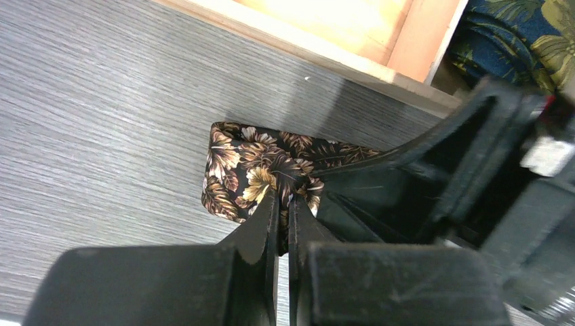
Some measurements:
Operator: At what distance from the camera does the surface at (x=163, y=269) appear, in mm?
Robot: 32 millimetres
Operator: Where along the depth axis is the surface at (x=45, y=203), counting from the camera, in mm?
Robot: 176 millimetres
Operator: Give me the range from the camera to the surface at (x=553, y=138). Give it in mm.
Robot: 73 millimetres
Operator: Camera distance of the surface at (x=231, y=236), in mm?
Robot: 90 millimetres
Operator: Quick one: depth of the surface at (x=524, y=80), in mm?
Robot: 139 millimetres
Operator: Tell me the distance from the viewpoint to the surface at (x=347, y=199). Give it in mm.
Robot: 148 millimetres
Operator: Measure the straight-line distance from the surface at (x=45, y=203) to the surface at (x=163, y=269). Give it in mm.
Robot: 197 millimetres
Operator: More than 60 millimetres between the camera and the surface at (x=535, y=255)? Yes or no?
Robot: yes
